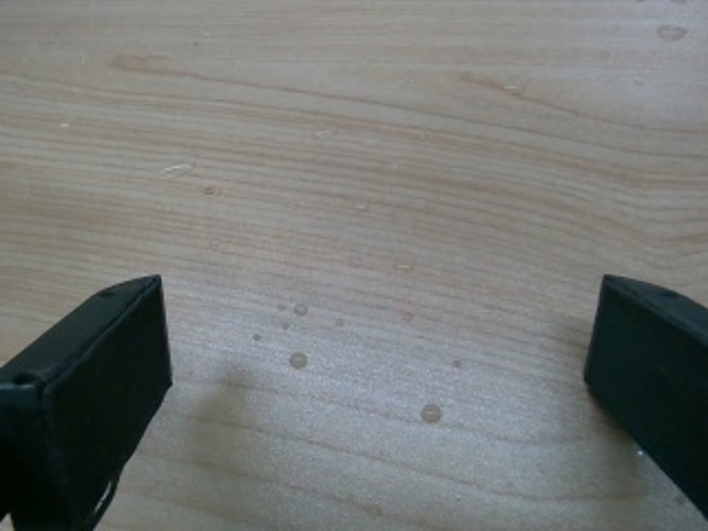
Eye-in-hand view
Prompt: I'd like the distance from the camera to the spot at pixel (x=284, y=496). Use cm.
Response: Estimated at 9.6 cm.

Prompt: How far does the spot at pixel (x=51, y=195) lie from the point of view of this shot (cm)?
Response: About 13.8 cm.

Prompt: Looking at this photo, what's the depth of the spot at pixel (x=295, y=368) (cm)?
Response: I'd say 10.8 cm.

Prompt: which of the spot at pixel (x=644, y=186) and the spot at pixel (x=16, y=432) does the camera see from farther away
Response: The spot at pixel (x=644, y=186).

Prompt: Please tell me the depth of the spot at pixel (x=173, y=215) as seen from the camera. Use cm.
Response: It's 13.0 cm away.

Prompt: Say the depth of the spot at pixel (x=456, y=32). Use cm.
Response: 15.2 cm or so.

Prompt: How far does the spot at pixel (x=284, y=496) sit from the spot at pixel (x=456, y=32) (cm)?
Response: My estimate is 14.1 cm.

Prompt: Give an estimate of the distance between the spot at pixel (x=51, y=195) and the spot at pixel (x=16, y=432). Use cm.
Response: Somewhere around 10.4 cm.

